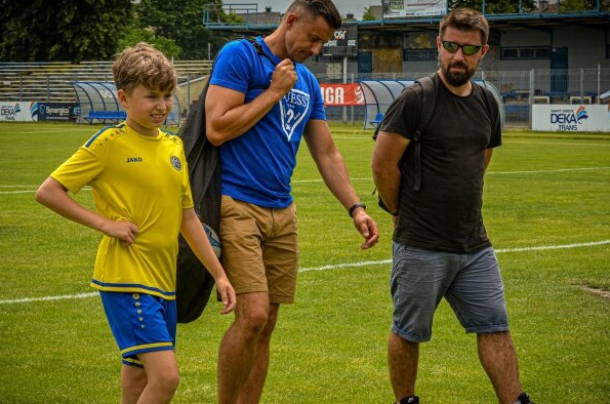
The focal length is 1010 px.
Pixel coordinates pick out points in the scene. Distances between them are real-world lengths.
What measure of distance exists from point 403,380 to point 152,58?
7.35 ft

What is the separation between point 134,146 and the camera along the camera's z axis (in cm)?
419

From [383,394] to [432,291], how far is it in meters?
1.06

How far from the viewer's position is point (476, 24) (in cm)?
518

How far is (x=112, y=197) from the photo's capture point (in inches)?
163

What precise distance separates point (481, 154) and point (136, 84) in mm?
1968

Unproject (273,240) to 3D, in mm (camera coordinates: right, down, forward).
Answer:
(-154, 187, 4923)

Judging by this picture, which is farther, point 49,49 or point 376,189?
point 49,49

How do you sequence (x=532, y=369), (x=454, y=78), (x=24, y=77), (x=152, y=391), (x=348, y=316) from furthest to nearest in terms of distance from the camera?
(x=24, y=77)
(x=348, y=316)
(x=532, y=369)
(x=454, y=78)
(x=152, y=391)

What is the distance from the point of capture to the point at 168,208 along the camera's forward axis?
4.23m

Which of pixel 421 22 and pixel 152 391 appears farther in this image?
pixel 421 22

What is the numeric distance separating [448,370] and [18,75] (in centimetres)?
5846

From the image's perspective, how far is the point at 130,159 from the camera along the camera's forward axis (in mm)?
4153

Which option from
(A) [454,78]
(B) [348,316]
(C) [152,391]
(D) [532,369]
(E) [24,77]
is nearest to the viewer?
(C) [152,391]

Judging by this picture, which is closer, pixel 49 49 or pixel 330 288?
pixel 330 288

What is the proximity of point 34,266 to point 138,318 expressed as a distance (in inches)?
251

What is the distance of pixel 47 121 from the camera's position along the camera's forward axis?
54135 millimetres

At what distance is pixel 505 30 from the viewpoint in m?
62.9

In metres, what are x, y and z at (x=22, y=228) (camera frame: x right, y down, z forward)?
(-3.58, 0.33, 12.81)

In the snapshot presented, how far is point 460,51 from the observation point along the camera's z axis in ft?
16.8

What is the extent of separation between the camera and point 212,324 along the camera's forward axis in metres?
7.80

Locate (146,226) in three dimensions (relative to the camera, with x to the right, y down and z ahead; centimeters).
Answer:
(-65, 10, 415)

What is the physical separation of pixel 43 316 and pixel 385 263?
395 centimetres
